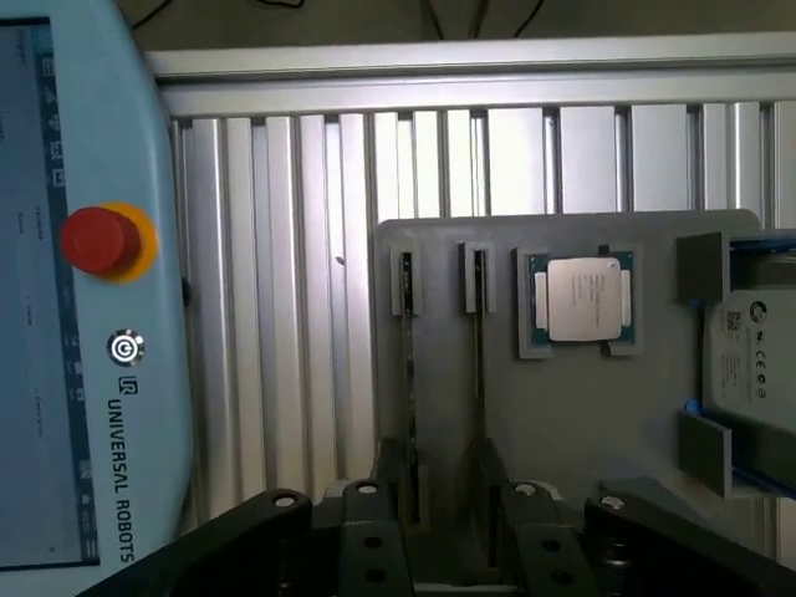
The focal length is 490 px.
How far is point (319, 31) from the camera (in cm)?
109.9
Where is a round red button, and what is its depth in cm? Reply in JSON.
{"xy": [101, 241], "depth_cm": 20.7}
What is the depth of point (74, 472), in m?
0.24
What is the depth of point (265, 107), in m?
0.27
